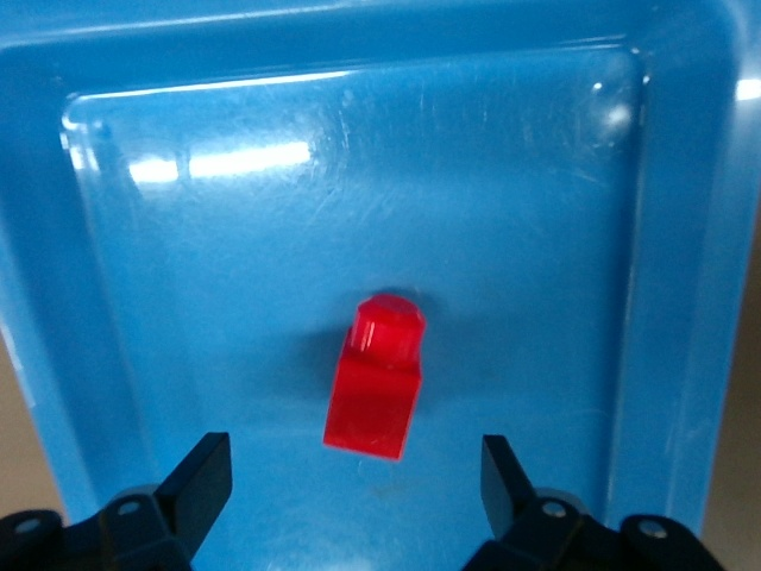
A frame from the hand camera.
Q: Can you say whether the gripper must move left to come in line with the blue tray at (231, 169), which is not moving?
A. Yes B. No
A: A. Yes
Q: Given the location of the blue tray at (231, 169), what camera-frame translation (left/right, up/down, forward/back) would bring the red block at (376, 387) to it?
A. 0.05 m right, 0.08 m down, 0.01 m forward B. 0.05 m left, 0.08 m down, 0.01 m forward C. 0.05 m left, 0.08 m up, 0.01 m forward D. 0.05 m right, 0.08 m up, 0.01 m forward
A: C. 0.05 m left, 0.08 m up, 0.01 m forward
